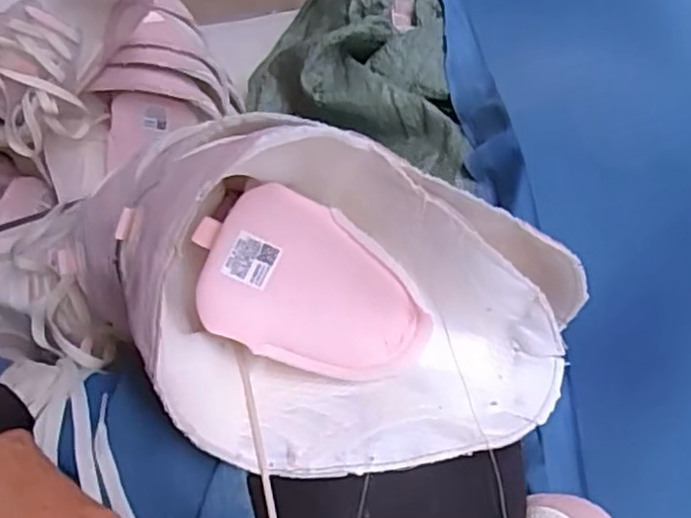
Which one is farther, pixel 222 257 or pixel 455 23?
pixel 455 23

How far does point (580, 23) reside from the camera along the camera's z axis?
0.74m

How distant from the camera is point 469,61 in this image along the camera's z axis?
0.79m

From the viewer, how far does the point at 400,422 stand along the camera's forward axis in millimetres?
353

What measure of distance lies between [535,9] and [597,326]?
1.211ft

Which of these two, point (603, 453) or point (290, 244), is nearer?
point (290, 244)

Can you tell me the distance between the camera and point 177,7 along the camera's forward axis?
0.74 metres

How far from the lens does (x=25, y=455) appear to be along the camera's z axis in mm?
288

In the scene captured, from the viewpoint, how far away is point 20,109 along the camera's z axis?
60.5 centimetres

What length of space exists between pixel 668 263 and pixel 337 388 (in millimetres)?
389

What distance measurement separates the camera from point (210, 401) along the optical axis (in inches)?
13.70

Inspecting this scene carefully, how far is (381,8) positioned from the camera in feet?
2.71

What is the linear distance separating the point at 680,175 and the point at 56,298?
532 millimetres

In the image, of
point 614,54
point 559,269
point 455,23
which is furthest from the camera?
point 455,23

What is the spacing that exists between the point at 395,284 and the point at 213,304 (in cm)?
9.9

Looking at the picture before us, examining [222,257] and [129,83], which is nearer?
[222,257]

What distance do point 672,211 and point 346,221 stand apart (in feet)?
1.28

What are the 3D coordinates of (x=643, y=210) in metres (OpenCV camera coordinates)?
(0.272, -0.045, 0.639)

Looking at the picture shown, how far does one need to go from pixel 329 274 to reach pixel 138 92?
1.331 ft

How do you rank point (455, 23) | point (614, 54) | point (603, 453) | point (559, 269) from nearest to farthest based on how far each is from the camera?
point (559, 269)
point (603, 453)
point (614, 54)
point (455, 23)

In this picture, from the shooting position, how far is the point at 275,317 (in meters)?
0.38

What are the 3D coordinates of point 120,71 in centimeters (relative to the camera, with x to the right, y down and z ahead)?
(-21.8, -18.1, 67.3)

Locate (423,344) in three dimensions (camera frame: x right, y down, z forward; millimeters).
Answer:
(43, 47, 386)
